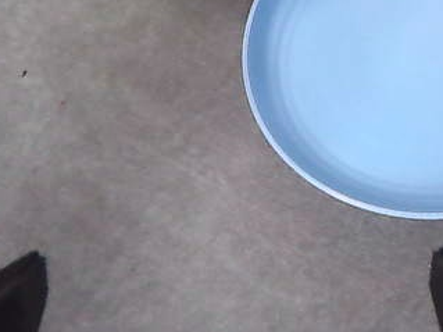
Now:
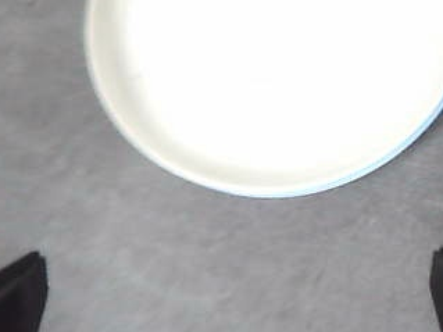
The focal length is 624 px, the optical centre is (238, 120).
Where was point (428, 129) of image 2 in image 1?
out of view
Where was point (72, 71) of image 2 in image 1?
[204, 53]
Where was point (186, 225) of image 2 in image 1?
[290, 224]
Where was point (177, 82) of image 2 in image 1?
[305, 82]
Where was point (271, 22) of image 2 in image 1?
[411, 40]
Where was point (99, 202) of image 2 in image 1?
[209, 183]
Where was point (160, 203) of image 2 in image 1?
[268, 197]
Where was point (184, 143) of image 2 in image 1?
[303, 144]
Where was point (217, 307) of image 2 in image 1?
[308, 311]
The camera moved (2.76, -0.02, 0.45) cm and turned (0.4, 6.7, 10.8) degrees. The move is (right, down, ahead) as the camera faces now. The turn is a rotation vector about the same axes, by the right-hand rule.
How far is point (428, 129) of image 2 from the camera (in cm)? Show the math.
Match in image 1: out of view, so can't triangulate
Depth by eye: about 32.6 cm
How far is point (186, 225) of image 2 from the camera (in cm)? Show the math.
Match in image 1: (290, 224)
Lens distortion: small
Without the rotation = (290, 224) rotated by (-0.4, -6.7, -10.8) degrees = (236, 223)
Shift in x = 236 - 186 = 50 px
Pixels from centre = 236 - 238 = -2 px
Depth = (focal length * move right - pixels from centre * move ahead) / shift = (624 * 2.76 - (-2) * 0.45) / 50 = (1722.24 - (-0.9)) / 50 = 1723.14 / 50 = 34.5 cm
